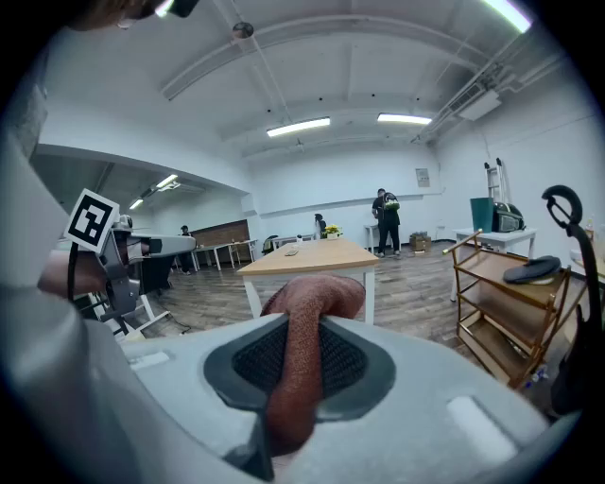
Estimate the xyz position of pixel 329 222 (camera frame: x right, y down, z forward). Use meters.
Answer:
(0.689, -0.592, 3.900)

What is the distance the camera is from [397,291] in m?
1.575

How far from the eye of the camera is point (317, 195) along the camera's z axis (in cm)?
374.2

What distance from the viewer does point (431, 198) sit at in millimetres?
3243

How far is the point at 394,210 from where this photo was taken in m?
2.719

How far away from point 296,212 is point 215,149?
2524mm

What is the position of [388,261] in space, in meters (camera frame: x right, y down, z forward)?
(1.757, 0.364, 2.714)

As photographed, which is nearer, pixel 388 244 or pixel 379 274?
pixel 379 274

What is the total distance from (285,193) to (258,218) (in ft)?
3.512

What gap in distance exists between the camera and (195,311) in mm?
1665

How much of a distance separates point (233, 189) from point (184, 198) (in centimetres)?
307.1

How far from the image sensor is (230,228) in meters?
4.339

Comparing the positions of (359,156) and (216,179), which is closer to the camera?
(216,179)

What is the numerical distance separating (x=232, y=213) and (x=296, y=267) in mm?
4284

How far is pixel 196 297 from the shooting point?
2.131m

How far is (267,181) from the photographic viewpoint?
3.844 m

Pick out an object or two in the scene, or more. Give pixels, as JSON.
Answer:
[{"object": "brown cloth", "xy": [302, 320]}]

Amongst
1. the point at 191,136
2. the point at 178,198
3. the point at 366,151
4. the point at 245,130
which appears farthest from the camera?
the point at 178,198
